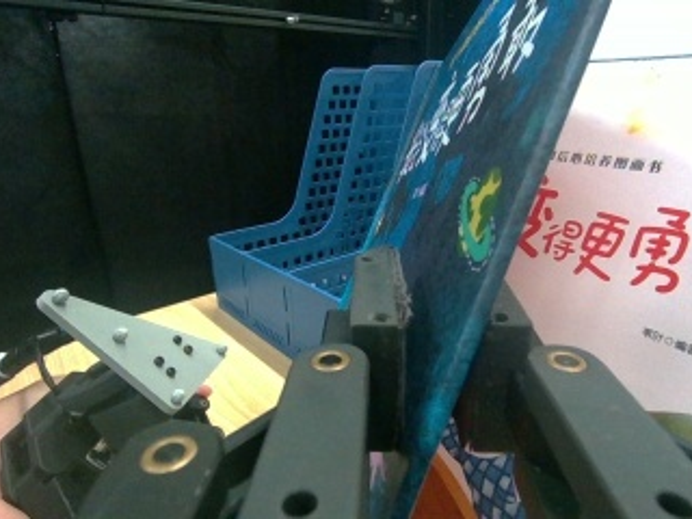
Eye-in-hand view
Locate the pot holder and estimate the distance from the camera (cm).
No pot holder in view
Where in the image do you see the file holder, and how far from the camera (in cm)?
column 301, row 249, 54.8 cm
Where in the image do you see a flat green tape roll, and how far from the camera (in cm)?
Not in frame
